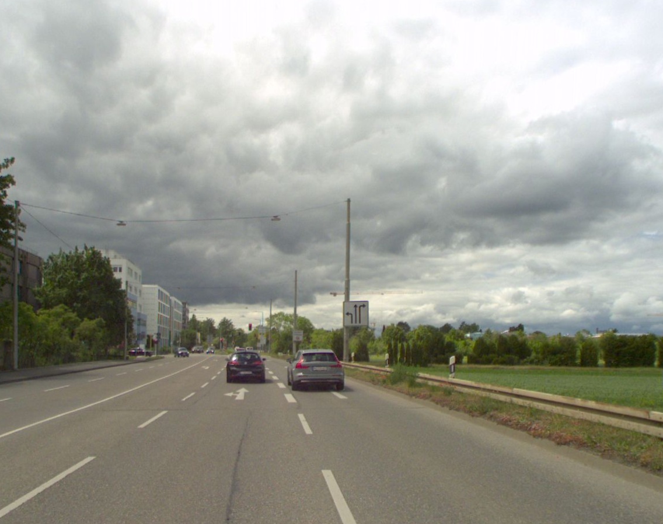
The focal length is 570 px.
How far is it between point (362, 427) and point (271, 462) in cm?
354

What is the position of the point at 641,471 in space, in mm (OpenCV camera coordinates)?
(3342, 2296, 6576)

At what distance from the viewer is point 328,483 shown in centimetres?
616

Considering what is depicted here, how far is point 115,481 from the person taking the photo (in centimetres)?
596

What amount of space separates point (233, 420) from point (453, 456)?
16.8 feet

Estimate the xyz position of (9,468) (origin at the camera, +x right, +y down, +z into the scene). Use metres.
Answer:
(-4.09, 2.57, 6.39)

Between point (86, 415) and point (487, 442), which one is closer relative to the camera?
point (487, 442)

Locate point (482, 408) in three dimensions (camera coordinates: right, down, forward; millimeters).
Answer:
(2876, 2846, 11373)

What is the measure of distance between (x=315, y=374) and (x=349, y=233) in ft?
56.2

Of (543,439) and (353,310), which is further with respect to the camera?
(353,310)

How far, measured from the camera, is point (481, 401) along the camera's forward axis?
11.5 meters

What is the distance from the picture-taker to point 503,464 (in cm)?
738

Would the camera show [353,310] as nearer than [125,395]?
No

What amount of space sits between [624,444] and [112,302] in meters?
57.6

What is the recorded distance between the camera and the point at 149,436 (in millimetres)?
9177

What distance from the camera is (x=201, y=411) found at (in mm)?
13148

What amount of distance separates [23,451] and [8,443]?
2.99 ft

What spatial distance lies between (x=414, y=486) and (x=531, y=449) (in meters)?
3.05

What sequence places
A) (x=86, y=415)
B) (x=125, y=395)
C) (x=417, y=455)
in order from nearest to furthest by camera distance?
(x=417, y=455)
(x=86, y=415)
(x=125, y=395)

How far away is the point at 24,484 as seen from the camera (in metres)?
5.67

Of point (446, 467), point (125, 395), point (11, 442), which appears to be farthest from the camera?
point (125, 395)

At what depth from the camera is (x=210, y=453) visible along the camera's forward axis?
776 centimetres

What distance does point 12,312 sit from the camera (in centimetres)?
3401
